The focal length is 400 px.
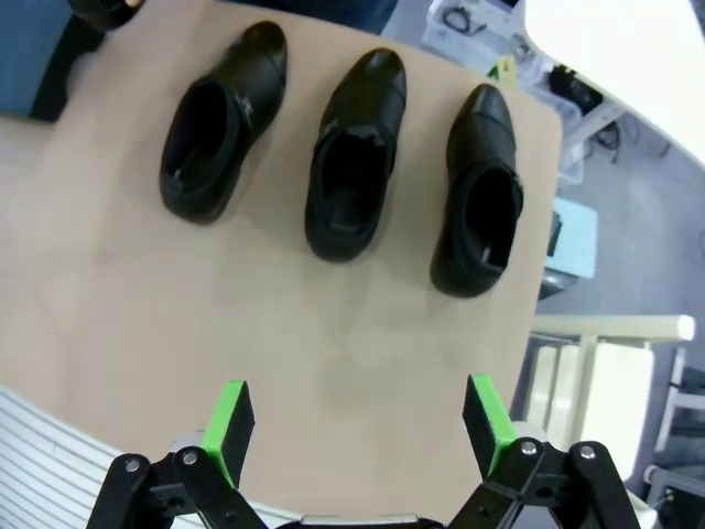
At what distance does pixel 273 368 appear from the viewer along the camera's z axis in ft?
1.356

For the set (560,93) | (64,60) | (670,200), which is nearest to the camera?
(64,60)

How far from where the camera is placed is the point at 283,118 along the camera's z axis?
0.448 m

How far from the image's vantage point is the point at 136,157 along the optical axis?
0.421 m

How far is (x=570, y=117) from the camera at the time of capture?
144.9cm

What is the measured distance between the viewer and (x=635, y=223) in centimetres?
153.4

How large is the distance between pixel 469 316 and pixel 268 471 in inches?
11.31

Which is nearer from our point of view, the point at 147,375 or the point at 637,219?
the point at 147,375

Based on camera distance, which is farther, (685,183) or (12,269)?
(685,183)

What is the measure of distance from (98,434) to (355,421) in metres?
0.306

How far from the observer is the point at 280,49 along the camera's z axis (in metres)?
0.430

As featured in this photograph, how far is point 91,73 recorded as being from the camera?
0.424 meters

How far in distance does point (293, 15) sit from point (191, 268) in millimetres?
365

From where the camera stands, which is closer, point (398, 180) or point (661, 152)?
point (398, 180)

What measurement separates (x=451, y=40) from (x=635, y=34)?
42.11 inches

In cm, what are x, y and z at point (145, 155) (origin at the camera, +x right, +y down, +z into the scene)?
(-24.8, -13.9, 42.3)

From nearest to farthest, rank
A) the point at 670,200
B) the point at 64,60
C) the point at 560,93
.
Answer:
the point at 64,60
the point at 560,93
the point at 670,200

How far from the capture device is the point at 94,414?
37.9cm

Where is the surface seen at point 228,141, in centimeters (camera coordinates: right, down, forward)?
(-11.8, -12.4, 35.5)

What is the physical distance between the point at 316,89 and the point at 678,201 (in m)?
2.121

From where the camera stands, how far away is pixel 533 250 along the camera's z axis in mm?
467

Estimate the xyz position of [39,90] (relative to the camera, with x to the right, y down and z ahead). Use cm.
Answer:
(-39.2, -22.6, 35.0)

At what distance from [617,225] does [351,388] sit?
1.652 meters
